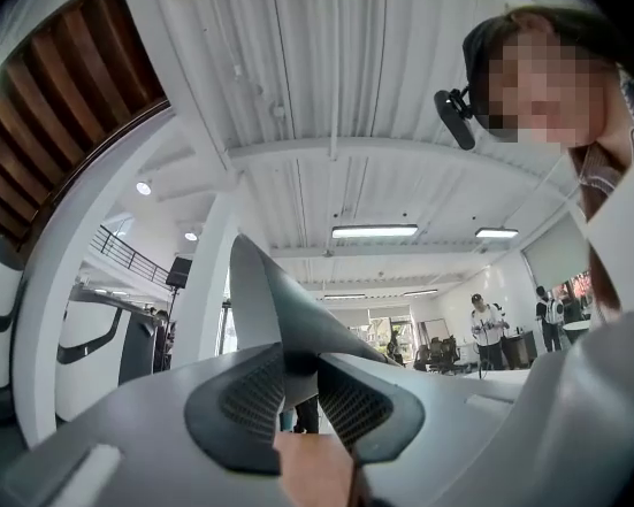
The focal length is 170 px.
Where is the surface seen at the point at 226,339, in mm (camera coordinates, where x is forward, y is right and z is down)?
(6100, -3725, 3578)

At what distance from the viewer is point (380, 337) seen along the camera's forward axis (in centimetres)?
504.9

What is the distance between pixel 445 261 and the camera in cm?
381.6

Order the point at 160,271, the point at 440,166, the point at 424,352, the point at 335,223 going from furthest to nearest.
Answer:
1. the point at 160,271
2. the point at 424,352
3. the point at 335,223
4. the point at 440,166

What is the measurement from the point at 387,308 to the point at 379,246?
10.379ft

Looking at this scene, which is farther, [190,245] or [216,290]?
[190,245]

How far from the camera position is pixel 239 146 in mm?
1501

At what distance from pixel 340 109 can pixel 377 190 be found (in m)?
1.10

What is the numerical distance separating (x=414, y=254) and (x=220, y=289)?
334.6cm

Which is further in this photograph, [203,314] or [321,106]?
[321,106]

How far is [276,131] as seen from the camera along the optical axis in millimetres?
1428

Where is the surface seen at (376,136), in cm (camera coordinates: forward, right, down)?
(151.9, 60.4, -115.9)

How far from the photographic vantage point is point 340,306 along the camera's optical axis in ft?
18.12

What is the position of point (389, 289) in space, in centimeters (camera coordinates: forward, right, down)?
(464.3, 203.4, 97.7)

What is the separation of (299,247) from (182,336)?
2460 millimetres

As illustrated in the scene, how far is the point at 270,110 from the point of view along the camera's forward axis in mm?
1251

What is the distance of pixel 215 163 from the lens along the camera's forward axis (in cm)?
136.4

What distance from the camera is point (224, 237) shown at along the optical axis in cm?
137.9

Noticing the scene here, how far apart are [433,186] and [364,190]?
95.8 cm

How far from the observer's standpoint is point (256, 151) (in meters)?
1.44

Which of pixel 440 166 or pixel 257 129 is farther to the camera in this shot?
pixel 440 166

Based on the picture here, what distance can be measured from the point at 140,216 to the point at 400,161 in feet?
25.75

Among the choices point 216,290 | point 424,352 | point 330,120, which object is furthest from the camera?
point 424,352
